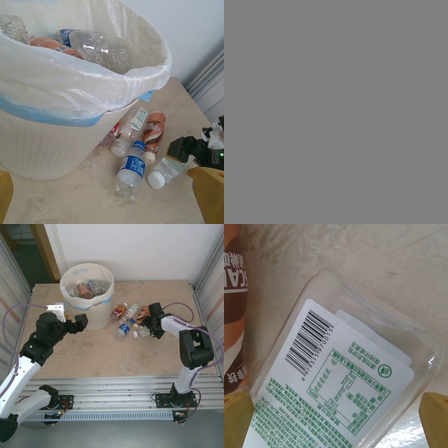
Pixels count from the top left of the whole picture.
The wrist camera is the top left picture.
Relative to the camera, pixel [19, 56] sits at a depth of 0.13 m.
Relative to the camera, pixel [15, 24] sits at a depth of 0.21 m.
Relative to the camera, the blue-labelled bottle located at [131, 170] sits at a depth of 0.40 m.
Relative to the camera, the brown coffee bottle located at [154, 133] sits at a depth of 0.50 m.
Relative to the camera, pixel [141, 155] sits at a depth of 0.44 m.
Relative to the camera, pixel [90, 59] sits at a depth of 0.27 m.
